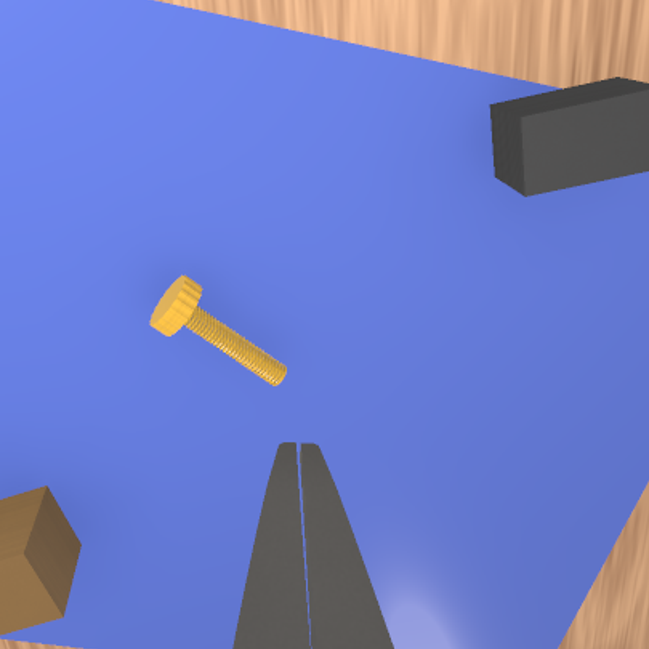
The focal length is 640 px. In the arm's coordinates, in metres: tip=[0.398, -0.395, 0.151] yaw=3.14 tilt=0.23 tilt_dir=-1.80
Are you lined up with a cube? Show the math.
Cube: pixel (13, 564)
Spot straight below the gripper: (266, 273)
Offset right in the picture ≈ -0.085 m
Offset up in the picture ≈ -0.091 m
Picture right, in the arm's axes = (cos(yaw), sin(yaw)) = (cos(3.14), sin(3.14)) = (-1.000, 0.002)
Picture up, in the arm's axes = (-sin(yaw), cos(yaw)) = (-0.002, -1.000)
Move = offset right × picture right + offset up × picture up = -0.085 × (-1.000, 0.002) + (-0.091) × (-0.002, -1.000) = (0.085, 0.091) m
Target = tip + move = (0.398, -0.395) + (0.085, 0.091) = (0.483, -0.304) m
Distance to move = √(0.085² + 0.091²) = 0.125 m
Lined up (within 0.02 m)? 0.125 ≥ 0.02, so no
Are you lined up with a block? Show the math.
Block: pixel (577, 135)
Spot straight below the gripper: (266, 273)
Offset right in the picture ≈ 0.083 m
Offset up in the picture ≈ 0.050 m
Picture right, in the arm's axes = (cos(yaw), sin(yaw)) = (cos(3.14), sin(3.14)) = (-1.000, 0.002)
Picture up, in the arm's axes = (-sin(yaw), cos(yaw)) = (-0.002, -1.000)
Move = offset right × picture right + offset up × picture up = 0.083 × (-1.000, 0.002) + 0.050 × (-0.002, -1.000) = (-0.083, -0.050) m
Target = tip + move = (0.398, -0.395) + (-0.083, -0.050) = (0.315, -0.445) m
Distance to move = √((-0.083)² + (-0.050)²) = 0.097 m
Lined up (within 0.02 m)? 0.097 ≥ 0.02, so no
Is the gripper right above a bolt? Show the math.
Bolt: pixel (186, 311)
Spot straight below the gripper: (266, 273)
Offset right in the picture ≈ -0.026 m
Offset up in the picture ≈ -0.005 m
Picture right, in the arm's axes = (cos(yaw), sin(yaw)) = (cos(3.14), sin(3.14)) = (-1.000, 0.002)
Picture up, in the arm's axes = (-sin(yaw), cos(yaw)) = (-0.002, -1.000)
Move = offset right × picture right + offset up × picture up = -0.026 × (-1.000, 0.002) + (-0.005) × (-0.002, -1.000) = (0.026, 0.005) m
Target = tip + move = (0.398, -0.395) + (0.026, 0.005) = (0.424, -0.390) m
Distance to move = √(0.026² + 0.005²) = 0.026 m
Lined up (within 0.02 m)? 0.026 ≥ 0.02, so no
